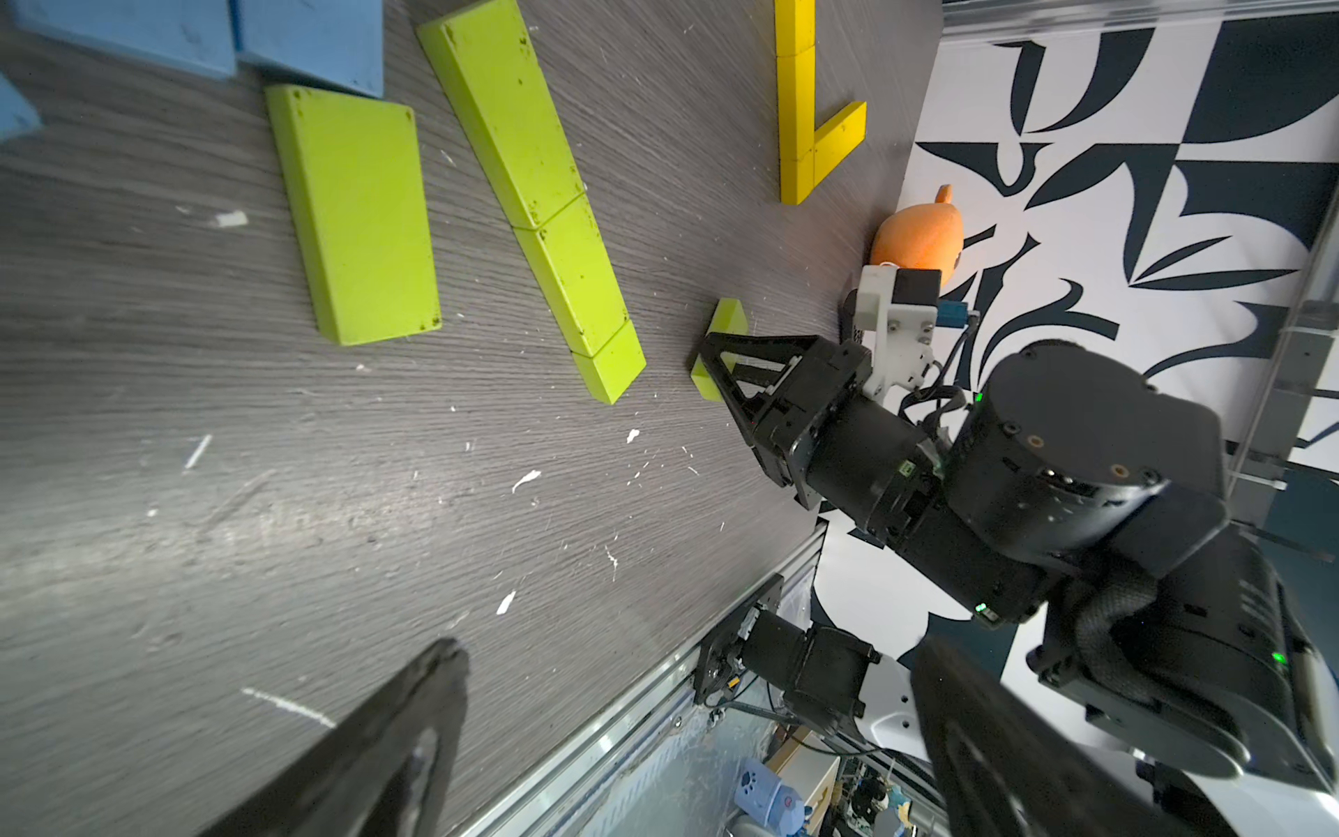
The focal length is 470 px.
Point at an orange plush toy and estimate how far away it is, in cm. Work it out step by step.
Position in the image: (918, 239)
Endpoints: (888, 217), (962, 241)
Size in pixels = √((962 − 888)² + (241 − 217)²) = 78 px
Physical size ≈ 8.6 cm
Depth = focal length × physical size ÷ size in pixels = 470 × 8.6 ÷ 78 = 51.8 cm
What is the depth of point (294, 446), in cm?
13.9
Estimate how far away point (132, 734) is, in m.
0.125
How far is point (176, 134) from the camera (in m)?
0.106
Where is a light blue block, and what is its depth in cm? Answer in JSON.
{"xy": [318, 42], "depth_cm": 11.2}
